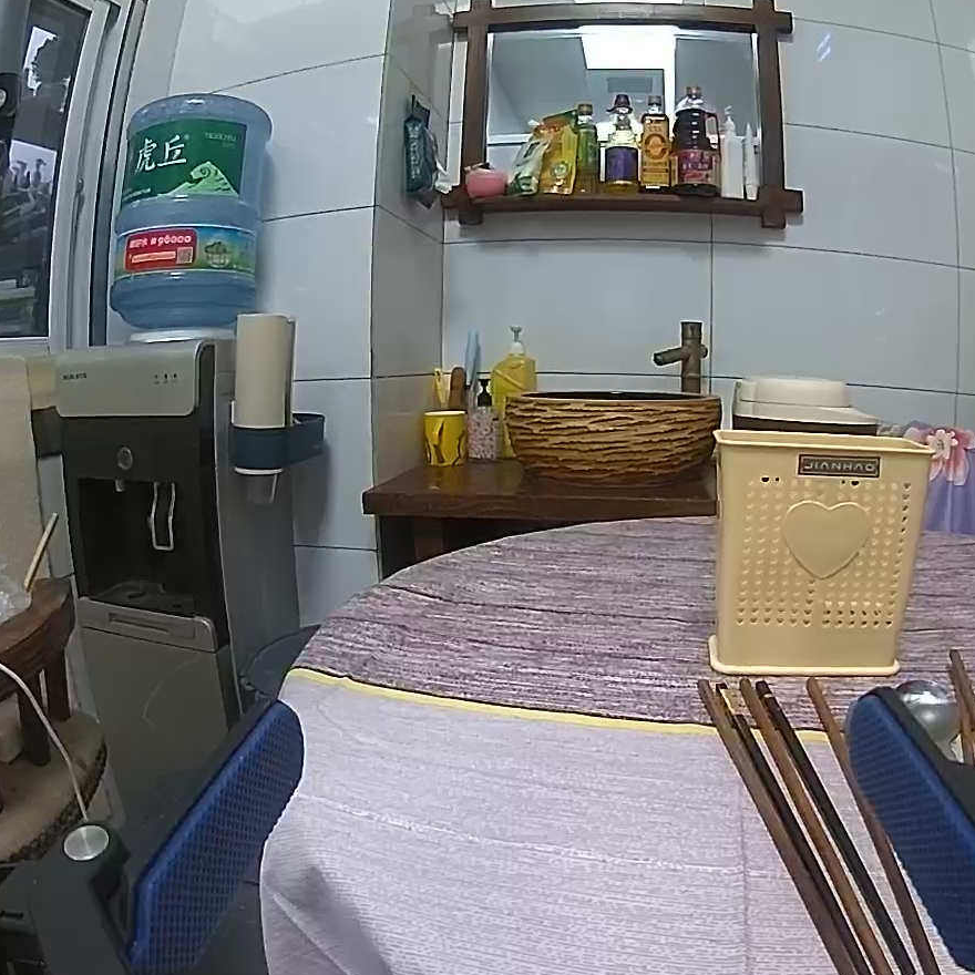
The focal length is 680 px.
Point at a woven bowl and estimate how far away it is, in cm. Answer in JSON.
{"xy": [564, 435], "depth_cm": 107.9}
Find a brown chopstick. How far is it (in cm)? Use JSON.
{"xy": [817, 696], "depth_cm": 39.3}
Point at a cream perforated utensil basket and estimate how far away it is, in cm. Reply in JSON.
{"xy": [817, 515], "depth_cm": 40.6}
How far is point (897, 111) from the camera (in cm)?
127.7
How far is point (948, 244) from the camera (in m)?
1.33
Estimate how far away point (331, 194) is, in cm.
104.6
